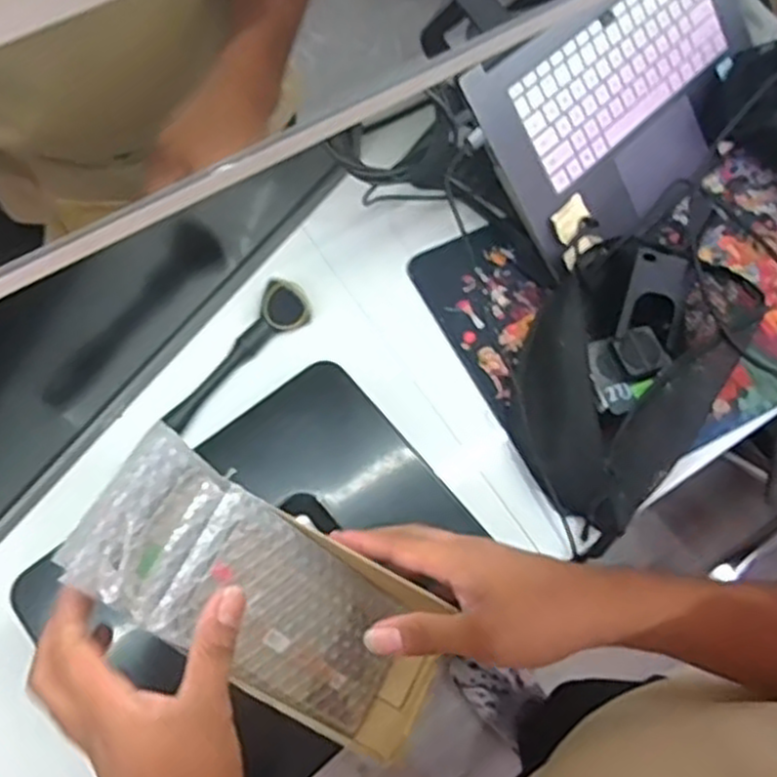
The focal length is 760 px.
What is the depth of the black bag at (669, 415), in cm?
68.1
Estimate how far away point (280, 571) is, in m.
0.456
